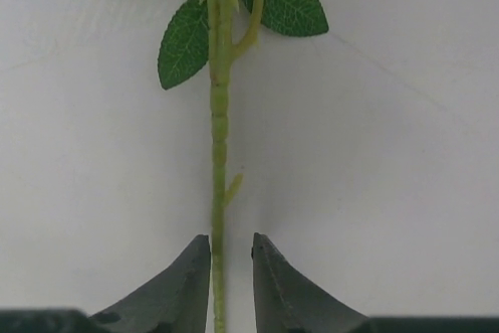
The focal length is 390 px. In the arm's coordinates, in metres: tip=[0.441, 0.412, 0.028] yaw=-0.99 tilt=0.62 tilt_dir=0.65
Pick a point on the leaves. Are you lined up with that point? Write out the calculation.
Leaves: pixel (288, 3)
Where the gripper would land if lowered straight down: (231, 234)
Offset right in the picture ≈ 0.020 m
Offset up in the picture ≈ 0.083 m
Picture right, in the arm's axes = (cos(yaw), sin(yaw)) = (cos(-0.99), sin(-0.99)) = (0.549, -0.836)
Picture up, in the arm's axes = (-sin(yaw), cos(yaw)) = (0.836, 0.549)
Move = offset right * picture right + offset up * picture up = 0.020 * (0.549, -0.836) + 0.083 * (0.836, 0.549) = (0.080, 0.029) m
New position = tip + move = (0.441, 0.412) + (0.080, 0.029) = (0.521, 0.441) m
Length of the move = sqrt(0.080^2 + 0.029^2) = 0.085 m
Lined up (within 0.02 m)? 0.085 >= 0.02, so no
